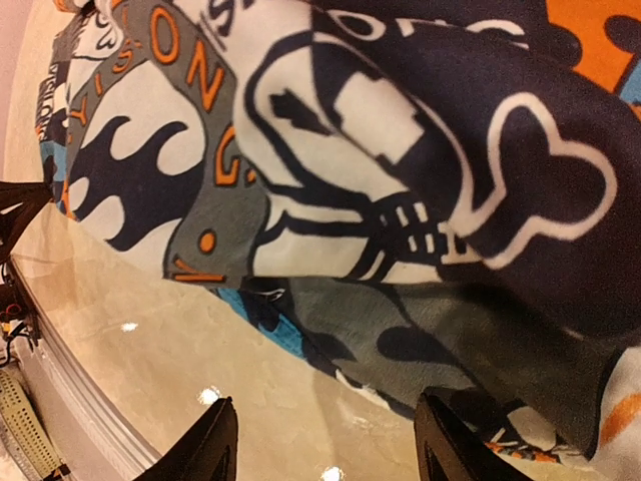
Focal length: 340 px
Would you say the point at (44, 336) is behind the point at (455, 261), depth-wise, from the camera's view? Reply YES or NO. YES
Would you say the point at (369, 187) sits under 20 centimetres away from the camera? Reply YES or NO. YES
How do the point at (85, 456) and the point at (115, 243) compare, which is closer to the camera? the point at (115, 243)
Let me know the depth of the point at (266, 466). approx. 16.2 centimetres
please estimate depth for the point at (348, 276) approx. 8.4 centimetres
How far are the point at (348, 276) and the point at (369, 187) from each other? approx. 2.4 centimetres
